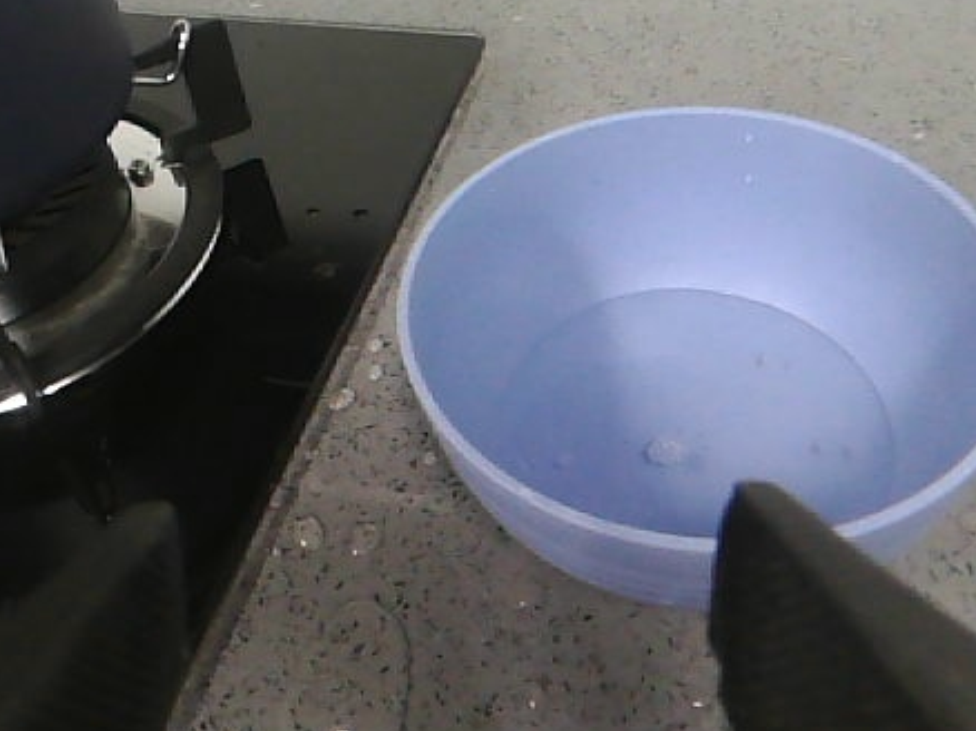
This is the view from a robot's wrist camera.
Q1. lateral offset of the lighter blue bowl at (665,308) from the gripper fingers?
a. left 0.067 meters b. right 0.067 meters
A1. b. right 0.067 meters

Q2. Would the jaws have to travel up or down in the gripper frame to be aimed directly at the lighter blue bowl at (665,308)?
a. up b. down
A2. b. down

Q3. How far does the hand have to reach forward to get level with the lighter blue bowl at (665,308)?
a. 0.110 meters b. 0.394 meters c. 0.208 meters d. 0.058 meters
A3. c. 0.208 meters

